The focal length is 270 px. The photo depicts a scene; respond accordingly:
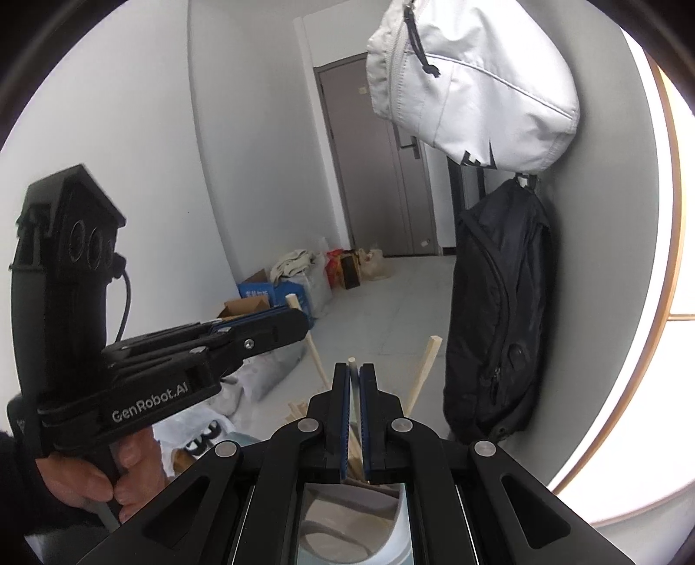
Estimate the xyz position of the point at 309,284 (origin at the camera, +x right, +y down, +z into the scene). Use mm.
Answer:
(-259, -97, 1522)

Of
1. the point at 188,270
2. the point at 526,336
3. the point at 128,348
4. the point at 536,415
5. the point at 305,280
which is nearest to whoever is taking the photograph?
the point at 128,348

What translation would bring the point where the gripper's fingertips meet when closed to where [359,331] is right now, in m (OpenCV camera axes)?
(0.026, 0.124, 1.320)

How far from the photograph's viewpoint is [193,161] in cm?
100.3

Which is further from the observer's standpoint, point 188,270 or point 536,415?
point 188,270

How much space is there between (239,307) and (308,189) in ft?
4.123

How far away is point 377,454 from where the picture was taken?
0.227 ft

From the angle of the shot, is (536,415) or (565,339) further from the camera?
(536,415)

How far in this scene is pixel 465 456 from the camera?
6.6cm

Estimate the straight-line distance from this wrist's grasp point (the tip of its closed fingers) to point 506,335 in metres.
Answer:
0.241

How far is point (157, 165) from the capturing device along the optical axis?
32.47 inches

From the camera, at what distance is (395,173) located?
83.98 inches

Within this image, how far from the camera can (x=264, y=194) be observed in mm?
1557

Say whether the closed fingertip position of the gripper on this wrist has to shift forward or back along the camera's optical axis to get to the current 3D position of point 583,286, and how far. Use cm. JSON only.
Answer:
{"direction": "forward", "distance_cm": 7.2}

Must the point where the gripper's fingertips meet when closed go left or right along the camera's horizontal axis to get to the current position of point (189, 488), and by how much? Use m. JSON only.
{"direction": "left", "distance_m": 0.044}

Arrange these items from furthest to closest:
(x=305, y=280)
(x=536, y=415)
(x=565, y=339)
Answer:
(x=305, y=280), (x=536, y=415), (x=565, y=339)

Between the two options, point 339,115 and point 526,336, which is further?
point 339,115

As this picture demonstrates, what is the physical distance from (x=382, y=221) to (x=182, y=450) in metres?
2.293

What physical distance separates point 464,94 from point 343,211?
2364 mm

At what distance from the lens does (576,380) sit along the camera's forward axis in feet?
0.675

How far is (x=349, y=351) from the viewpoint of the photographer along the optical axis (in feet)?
4.248

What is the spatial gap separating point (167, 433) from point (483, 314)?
1070mm

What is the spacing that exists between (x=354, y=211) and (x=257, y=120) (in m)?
1.288

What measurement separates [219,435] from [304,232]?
1562 mm

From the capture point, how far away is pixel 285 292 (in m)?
1.378

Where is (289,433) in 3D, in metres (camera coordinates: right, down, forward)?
(-0.020, 0.040, 0.073)

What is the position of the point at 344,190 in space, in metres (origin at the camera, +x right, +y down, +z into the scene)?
(-0.100, -1.054, 2.381)
